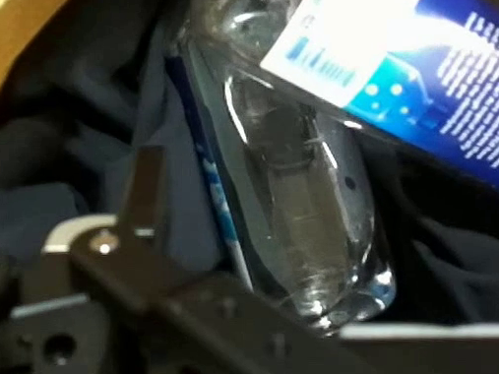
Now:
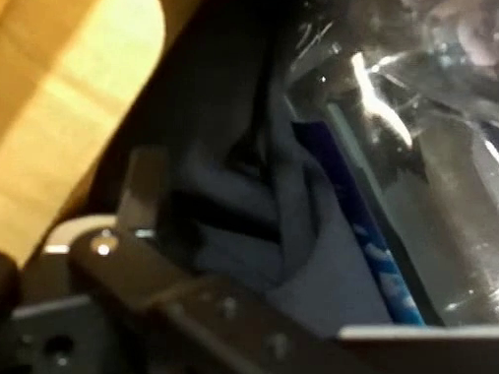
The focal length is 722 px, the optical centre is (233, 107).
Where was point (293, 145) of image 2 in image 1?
[161, 72]
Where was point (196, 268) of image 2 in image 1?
[65, 148]
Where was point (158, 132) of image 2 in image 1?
[59, 44]
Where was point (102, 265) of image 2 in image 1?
on the gripper
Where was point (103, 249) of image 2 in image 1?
on the gripper
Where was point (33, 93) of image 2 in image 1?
out of view
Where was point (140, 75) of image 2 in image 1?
out of view
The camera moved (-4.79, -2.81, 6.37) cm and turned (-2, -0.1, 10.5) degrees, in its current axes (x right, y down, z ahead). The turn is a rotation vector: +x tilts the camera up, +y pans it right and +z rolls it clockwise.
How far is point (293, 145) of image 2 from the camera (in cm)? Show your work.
In image 1: (161, 72)
Lens distortion: small
Corrected for the turn = (161, 72) rotated by (2, 0.1, -10.5) degrees = (155, 60)
Shift in x = 155 − 293 = -138 px
Pixels from centre = 155 − 233 = -78 px
Depth = (focal length × move right − pixels from centre × move ahead) ÷ shift = (722 × (-4.79) − (-78) × 6.37) ÷ (-138) = (-3458.38 − (-496.86)) ÷ (-138) = -2961.52 ÷ (-138) = 21.5 cm
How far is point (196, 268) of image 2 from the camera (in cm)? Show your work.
In image 1: (65, 148)
Lens distortion: small
Corrected for the turn = (65, 148) rotated by (2, 0.1, -10.5) degrees = (75, 153)
Shift in x = 75 − 196 = -121 px
Pixels from centre = 75 − 233 = -158 px
Depth = (focal length × move right − pixels from centre × move ahead) ÷ shift = (722 × (-4.79) − (-158) × 6.37) ÷ (-121) = (-3458.38 − (-1006.46)) ÷ (-121) = -2451.92 ÷ (-121) = 20.3 cm
